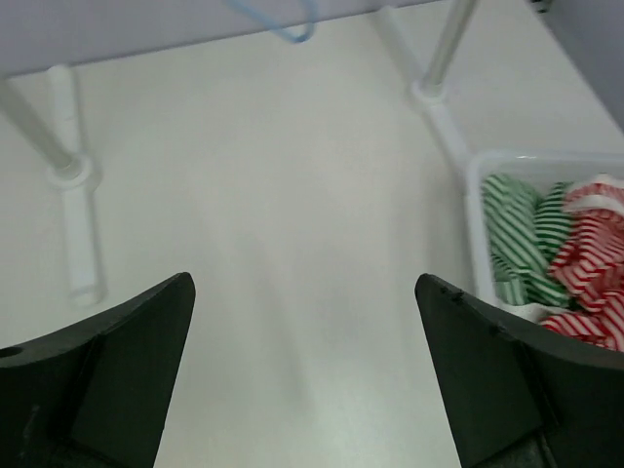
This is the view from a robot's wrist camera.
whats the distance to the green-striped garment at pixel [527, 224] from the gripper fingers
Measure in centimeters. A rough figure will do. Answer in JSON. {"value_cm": 36}
